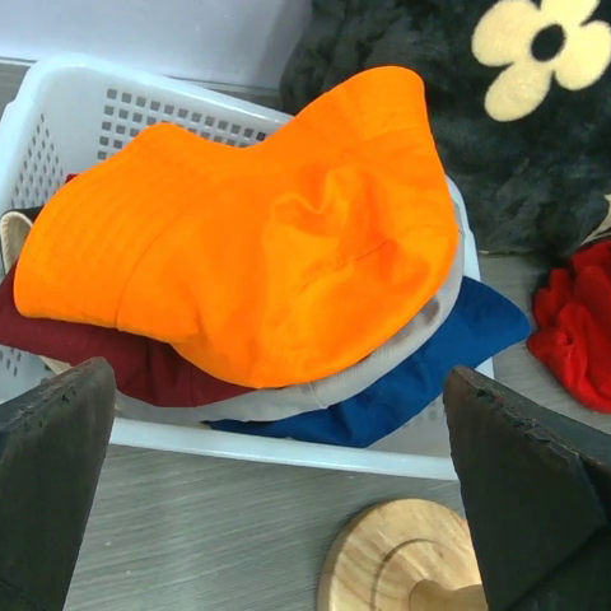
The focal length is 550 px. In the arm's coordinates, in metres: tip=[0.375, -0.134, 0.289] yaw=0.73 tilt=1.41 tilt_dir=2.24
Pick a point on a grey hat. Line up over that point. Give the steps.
Grey hat: pixel (344, 381)
Spot straight below the gripper: (137, 525)
Error right in the picture ≈ 0.082 m
Error up in the picture ≈ 0.057 m
Picture right, in the arm's axes = (cos(yaw), sin(yaw)) = (cos(0.73), sin(0.73)) = (0.745, 0.667)
Picture up, in the arm's axes = (-sin(yaw), cos(yaw)) = (-0.667, 0.745)
Move = error right × picture right + error up × picture up = 0.082 × (0.745, 0.667) + 0.057 × (-0.667, 0.745) = (0.023, 0.097) m
New position = tip + move = (0.375, -0.134) + (0.023, 0.097) = (0.398, -0.037) m
Length of the move = √(0.023² + 0.097²) = 0.100 m
Already lined up (within 0.02 m)? 0.100 ≥ 0.02, so no
